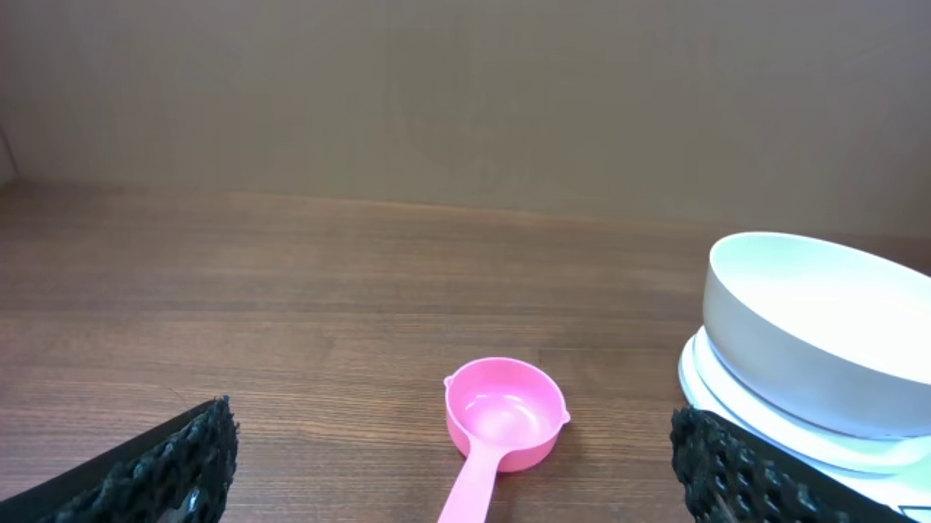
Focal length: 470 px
The scale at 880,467 - up or down from the gripper's centerline in the wrist image? Tell me briefly. Answer: Down in the wrist-cam view.
Hey, is the pink plastic scoop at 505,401 within 7 in of your fingertips right now? Yes or no? Answer: no
How far across, left or right, is the scale from the jaws (inches)? Answer in a sentence. Answer: My estimate is 9.4 in to the right.
Side offset from my fingertips to the bowl at 819,310 (inches)? Tell me briefly. Answer: For the bowl at 819,310: 10.9 in to the right.
